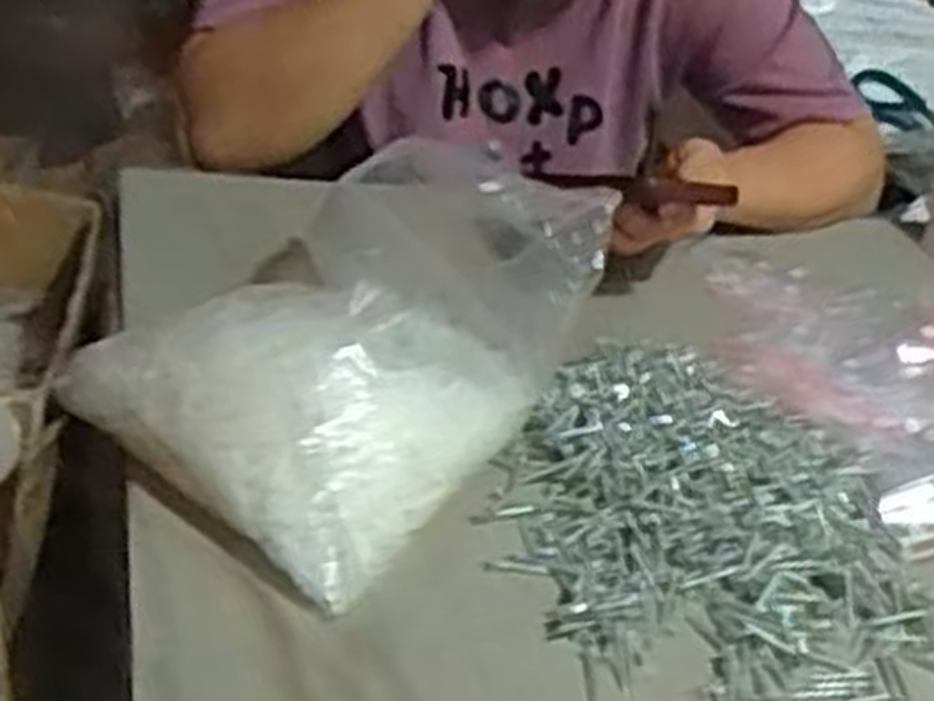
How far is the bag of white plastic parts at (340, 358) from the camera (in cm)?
69.8
